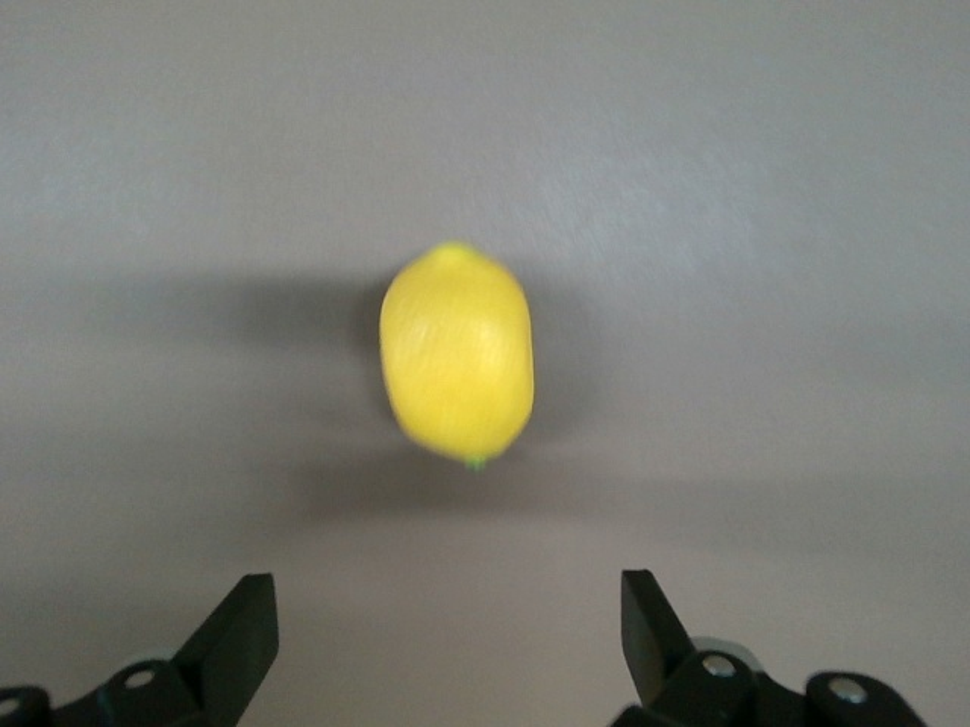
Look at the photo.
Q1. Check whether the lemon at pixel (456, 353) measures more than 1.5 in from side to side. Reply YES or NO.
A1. YES

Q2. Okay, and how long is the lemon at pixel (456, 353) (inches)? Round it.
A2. 3

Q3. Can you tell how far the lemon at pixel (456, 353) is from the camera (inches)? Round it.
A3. 8

